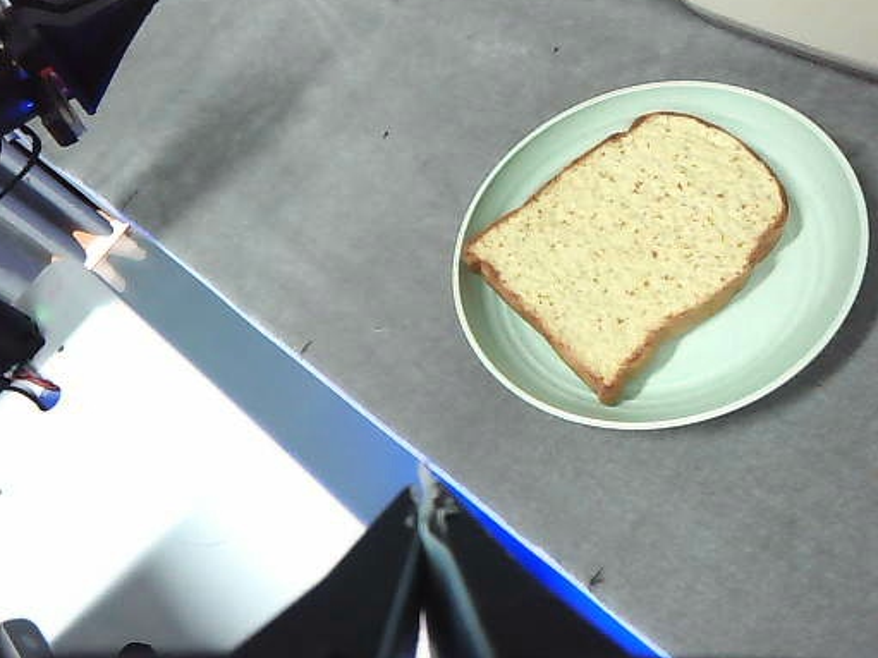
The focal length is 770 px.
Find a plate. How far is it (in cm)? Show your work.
Location: (727, 363)
Endpoints: (472, 349), (847, 162)
Apparent size = sqrt((847 - 472)^2 + (349 - 162)^2) = 419 px
Physical size ≈ 19.5 cm
Distance = focal length * physical size / apparent size = 770 * 19.5 / 419 = 35.8 cm
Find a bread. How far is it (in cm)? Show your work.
Location: (643, 237)
Endpoints: (536, 328), (741, 142)
Apparent size = sqrt((741 - 536)^2 + (328 - 142)^2) = 277 px
Physical size ≈ 13.8 cm
Distance = focal length * physical size / apparent size = 770 * 13.8 / 277 = 38.4 cm
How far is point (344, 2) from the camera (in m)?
0.578
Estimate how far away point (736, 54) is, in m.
0.437
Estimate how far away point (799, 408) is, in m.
0.349
